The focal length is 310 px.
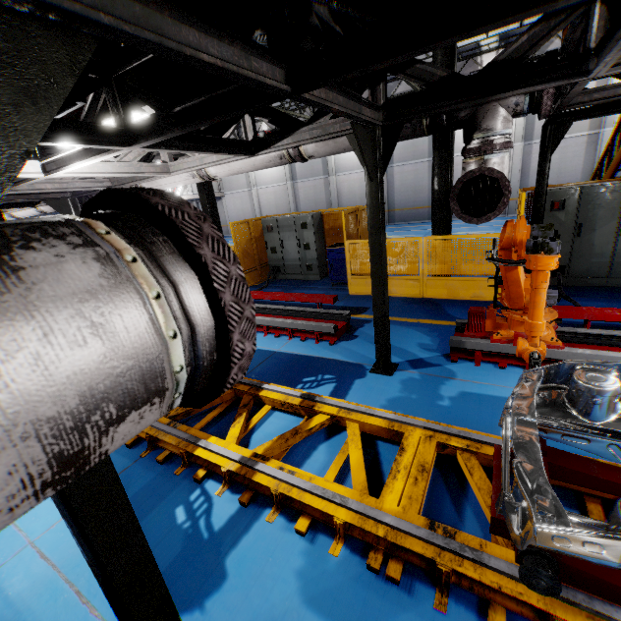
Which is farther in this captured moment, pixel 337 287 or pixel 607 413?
pixel 337 287

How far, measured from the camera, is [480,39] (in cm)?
1626

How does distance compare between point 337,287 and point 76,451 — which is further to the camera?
point 337,287

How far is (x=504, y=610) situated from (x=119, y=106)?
5.12 m

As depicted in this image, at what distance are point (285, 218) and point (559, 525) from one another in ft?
33.2

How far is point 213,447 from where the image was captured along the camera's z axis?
11.3 ft

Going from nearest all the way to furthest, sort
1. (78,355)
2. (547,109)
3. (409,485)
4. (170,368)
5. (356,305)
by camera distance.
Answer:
(78,355) → (170,368) → (409,485) → (547,109) → (356,305)

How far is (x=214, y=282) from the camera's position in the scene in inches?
25.5

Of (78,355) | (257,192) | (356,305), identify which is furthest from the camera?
(257,192)

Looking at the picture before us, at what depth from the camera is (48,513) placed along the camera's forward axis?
3219 mm

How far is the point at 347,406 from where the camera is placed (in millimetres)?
3826

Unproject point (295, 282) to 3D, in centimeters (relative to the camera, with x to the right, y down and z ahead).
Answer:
(-53, -97, 1089)

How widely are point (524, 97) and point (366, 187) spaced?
1.78 meters

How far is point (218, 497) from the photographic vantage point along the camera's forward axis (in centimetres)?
314

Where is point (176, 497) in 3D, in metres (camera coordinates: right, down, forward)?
(-1.37, 1.91, 3.21)

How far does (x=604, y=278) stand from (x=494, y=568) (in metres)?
7.68

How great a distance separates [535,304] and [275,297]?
208 inches

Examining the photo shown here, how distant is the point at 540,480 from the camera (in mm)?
1846

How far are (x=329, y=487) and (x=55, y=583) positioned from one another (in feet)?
7.77

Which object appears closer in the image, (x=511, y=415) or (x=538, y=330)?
(x=511, y=415)

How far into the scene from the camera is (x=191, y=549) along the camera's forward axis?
2.69 m

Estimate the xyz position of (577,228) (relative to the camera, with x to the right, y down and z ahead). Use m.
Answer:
(5.88, -1.81, 6.94)

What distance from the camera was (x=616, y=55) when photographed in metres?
2.34
